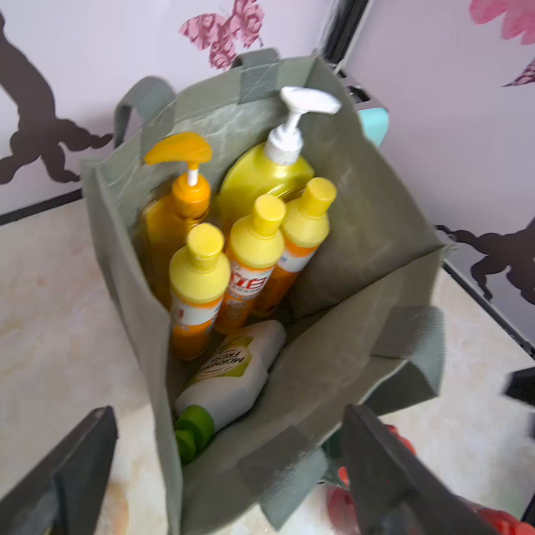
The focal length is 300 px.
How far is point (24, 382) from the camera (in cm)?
36.3
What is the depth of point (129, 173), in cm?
22.6
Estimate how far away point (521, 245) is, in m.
0.542
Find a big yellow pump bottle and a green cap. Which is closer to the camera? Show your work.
Big yellow pump bottle: at (176, 212), depth ≈ 28.3 cm
Green cap: at (194, 426), depth ≈ 24.5 cm
Depths: 24.5 < 28.3
Answer: green cap
